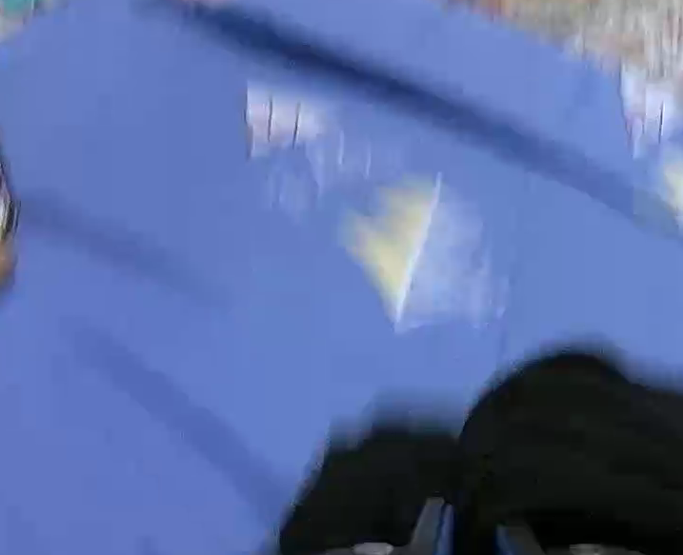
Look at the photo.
Point (241,177) or point (510,55), which one's closer?
point (241,177)
Point (43,554) or point (603,16), which one's closer?
point (43,554)
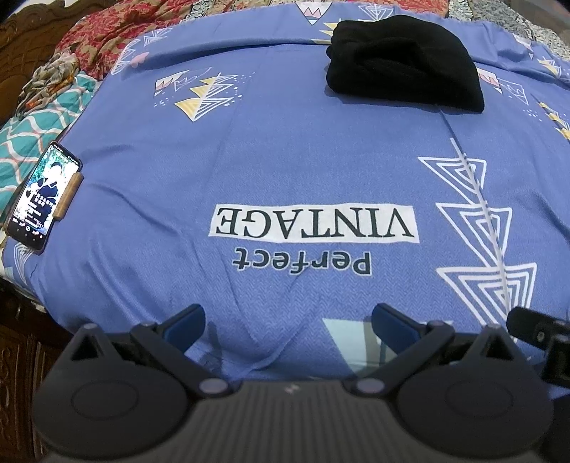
Point (393,369) or point (498,311), which one's closer?
point (393,369)
Point (448,194) or point (370,356), which one's closer?
point (370,356)
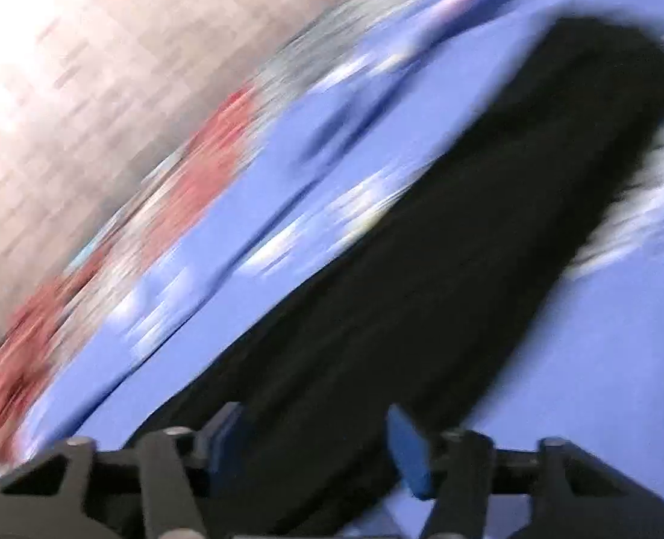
Point (57,147) or point (253,236), which one's closer?
point (253,236)
Point (147,158) or point (315,308), which one's closer?
point (315,308)
